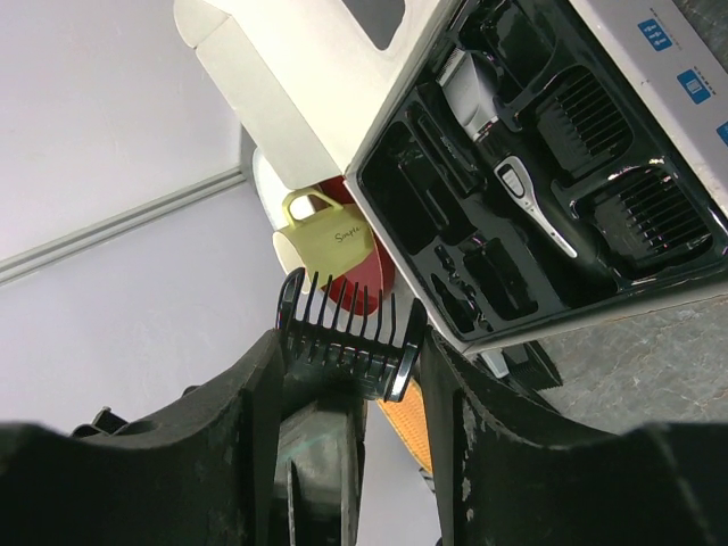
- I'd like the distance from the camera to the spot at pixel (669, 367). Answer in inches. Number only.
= 12
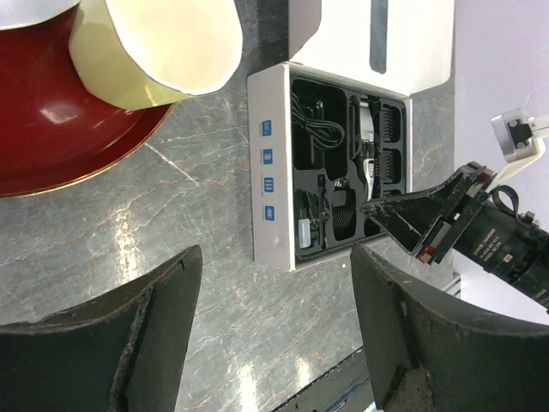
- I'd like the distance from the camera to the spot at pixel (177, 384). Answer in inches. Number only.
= 4
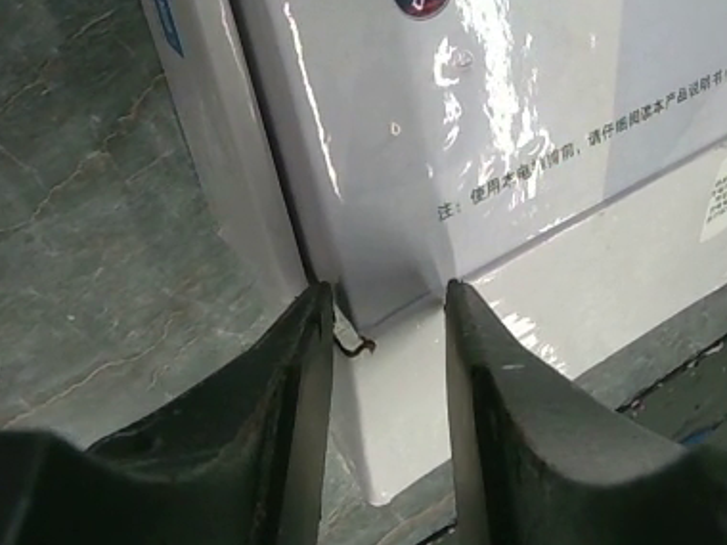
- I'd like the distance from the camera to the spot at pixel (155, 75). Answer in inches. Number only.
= 7
